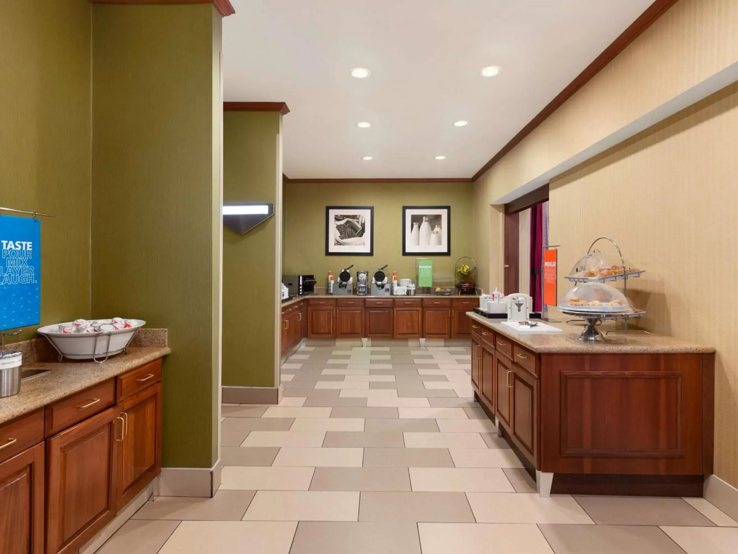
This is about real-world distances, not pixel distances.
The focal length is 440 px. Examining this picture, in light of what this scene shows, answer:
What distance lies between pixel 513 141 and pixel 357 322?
3.85m

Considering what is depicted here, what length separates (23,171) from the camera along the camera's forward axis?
2.19m

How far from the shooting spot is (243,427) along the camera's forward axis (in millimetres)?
3780

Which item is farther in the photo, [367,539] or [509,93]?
[509,93]

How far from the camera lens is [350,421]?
154 inches

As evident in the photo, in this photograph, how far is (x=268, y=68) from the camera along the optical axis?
364cm

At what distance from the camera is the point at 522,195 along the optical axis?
19.9 ft

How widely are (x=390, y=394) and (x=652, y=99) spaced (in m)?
3.52

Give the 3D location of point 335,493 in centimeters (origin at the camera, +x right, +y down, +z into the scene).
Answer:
(-20, 132, 266)

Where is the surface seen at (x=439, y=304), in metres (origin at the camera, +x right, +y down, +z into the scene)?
(1.23, 0.48, 7.57)

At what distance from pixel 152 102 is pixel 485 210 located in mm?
5629

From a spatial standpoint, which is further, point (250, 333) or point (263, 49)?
point (250, 333)

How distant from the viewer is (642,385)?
8.30 feet

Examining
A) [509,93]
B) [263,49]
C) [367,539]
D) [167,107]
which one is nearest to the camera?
[367,539]

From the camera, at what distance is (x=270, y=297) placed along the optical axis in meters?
4.40

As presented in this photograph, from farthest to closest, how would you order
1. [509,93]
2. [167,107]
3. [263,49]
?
1. [509,93]
2. [263,49]
3. [167,107]

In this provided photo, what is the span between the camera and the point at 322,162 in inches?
274

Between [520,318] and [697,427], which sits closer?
[697,427]

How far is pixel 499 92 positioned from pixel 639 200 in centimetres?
166

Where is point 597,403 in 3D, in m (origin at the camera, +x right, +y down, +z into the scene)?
(1.35, 0.74, 2.55)

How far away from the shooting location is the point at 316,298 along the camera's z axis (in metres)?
7.62

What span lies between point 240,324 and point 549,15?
3664 millimetres

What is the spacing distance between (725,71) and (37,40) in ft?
11.7
